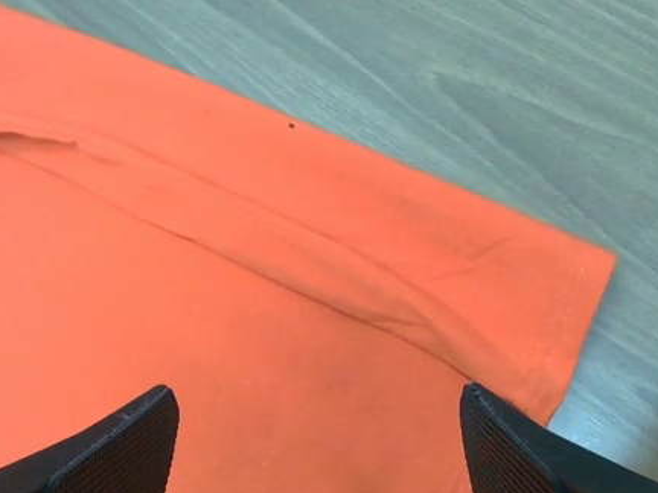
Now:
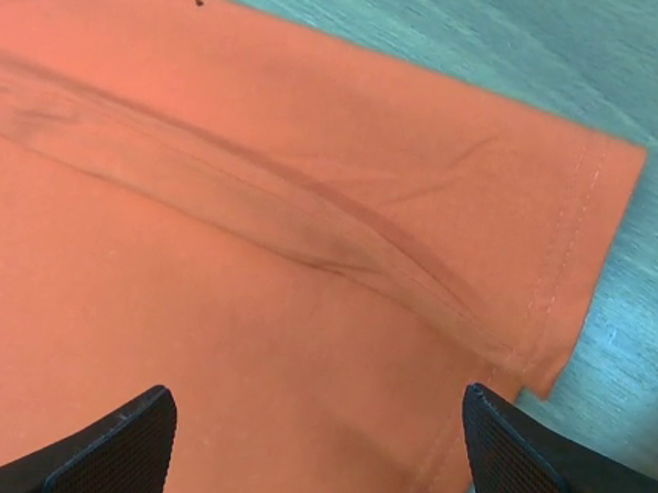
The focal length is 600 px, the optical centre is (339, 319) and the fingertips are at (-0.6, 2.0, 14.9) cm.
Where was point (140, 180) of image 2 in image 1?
[230, 247]
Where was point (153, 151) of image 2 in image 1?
[243, 225]
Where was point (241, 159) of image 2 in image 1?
[318, 236]
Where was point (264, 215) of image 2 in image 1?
[336, 276]
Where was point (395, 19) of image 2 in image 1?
[436, 150]
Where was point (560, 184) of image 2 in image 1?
[556, 275]
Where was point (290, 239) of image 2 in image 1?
[353, 300]
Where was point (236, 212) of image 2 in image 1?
[313, 273]
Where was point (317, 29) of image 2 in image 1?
[377, 151]
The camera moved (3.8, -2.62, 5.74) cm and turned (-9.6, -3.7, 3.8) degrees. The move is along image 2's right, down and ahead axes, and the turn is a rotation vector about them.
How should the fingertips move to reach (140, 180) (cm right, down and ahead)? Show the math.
Same point in image 1: (230, 247)
Lens distortion: small
Without the rotation = (230, 247) rotated by (9.6, 3.7, -3.8) degrees = (259, 150)
Shift in x = 259 - 140 = 119 px
Pixels from centre = 259 - 339 = -80 px
Depth = (focal length * move right - pixels from centre * move ahead) / shift = (600 * 3.8 - (-80) * 5.74) / 119 = (2280 - (-459.2)) / 119 = 2739.2 / 119 = 23.0 cm
Right of the camera = (x - centre x) * depth / focal length = (140 - 339) * 23.0 / 600 = -7.6 cm
Down from the camera = (y - centre y) * depth / focal length = (180 - 319) * 23.0 / 600 = -5.3 cm
Offset = (right, down, depth) - fingertips = (-7.6, -5.3, 23.0) - (-0.6, 2.0, 14.9) = (-7.0, -7.3, 8.1) cm
Between the fingers? no
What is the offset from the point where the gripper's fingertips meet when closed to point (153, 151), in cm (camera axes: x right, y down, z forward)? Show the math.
Same point in image 1: (243, 225)
Lens distortion: small
Without the rotation = (243, 225) rotated by (9.6, 3.7, -3.8) degrees = (270, 125)
Shift in x = 270 - 153 = 117 px
Pixels from centre = 270 - 339 = -69 px
Depth = (focal length * move right - pixels from centre * move ahead) / shift = (600 * 3.8 - (-69) * 5.74) / 117 = (2280 - (-396.06)) / 117 = 2676.06 / 117 = 22.9 cm
Right of the camera = (x - centre x) * depth / focal length = (153 - 339) * 22.9 / 600 = -7.1 cm
Down from the camera = (y - centre y) * depth / focal length = (151 - 319) * 22.9 / 600 = -6.4 cm
Offset = (right, down, depth) - fingertips = (-7.1, -6.4, 22.9) - (-0.6, 2.0, 14.9) = (-6.5, -8.4, 8.0) cm
Between the fingers? no
